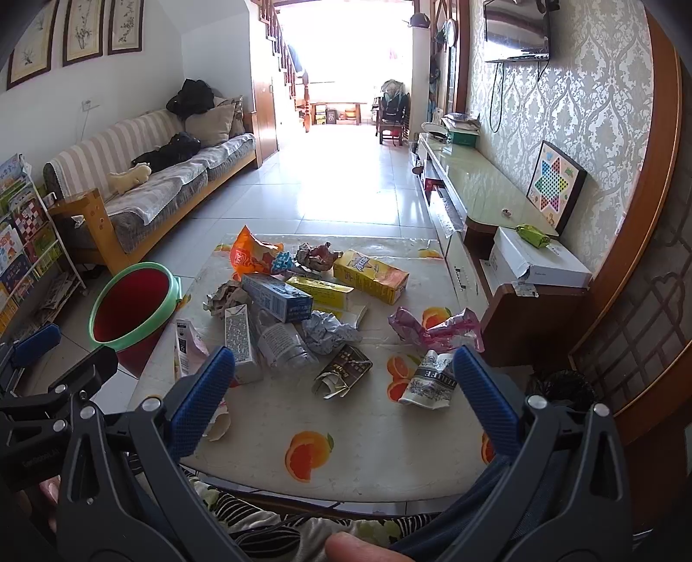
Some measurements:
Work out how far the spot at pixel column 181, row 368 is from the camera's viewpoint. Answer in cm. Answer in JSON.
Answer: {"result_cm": 27.9}
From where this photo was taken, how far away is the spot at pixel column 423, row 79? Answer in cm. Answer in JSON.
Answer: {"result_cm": 253.7}
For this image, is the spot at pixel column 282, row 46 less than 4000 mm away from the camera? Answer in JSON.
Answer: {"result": true}
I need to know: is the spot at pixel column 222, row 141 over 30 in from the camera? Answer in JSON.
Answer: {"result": true}
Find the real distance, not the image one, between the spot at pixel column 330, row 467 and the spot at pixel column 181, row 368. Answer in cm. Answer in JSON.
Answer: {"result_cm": 22.3}
